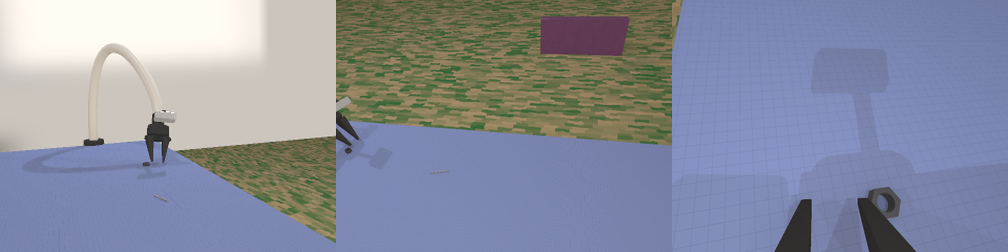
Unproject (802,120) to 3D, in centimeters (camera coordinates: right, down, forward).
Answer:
(-3.3, -0.5, 15.4)

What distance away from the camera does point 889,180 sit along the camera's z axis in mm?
149

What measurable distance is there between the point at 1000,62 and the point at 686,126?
1.151 feet

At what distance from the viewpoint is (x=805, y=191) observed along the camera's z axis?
0.422ft

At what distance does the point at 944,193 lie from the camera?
15.6 centimetres

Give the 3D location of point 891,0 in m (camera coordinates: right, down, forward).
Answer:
(0.069, -0.177, 0.278)

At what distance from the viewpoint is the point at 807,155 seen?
5.54 inches

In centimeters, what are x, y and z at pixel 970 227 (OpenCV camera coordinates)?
(9.3, 7.5, 14.8)

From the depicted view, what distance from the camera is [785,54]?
183 millimetres

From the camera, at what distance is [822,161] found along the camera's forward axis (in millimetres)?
142

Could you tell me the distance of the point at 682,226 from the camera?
0.100 m

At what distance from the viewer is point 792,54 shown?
18.6 centimetres

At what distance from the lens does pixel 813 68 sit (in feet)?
0.601
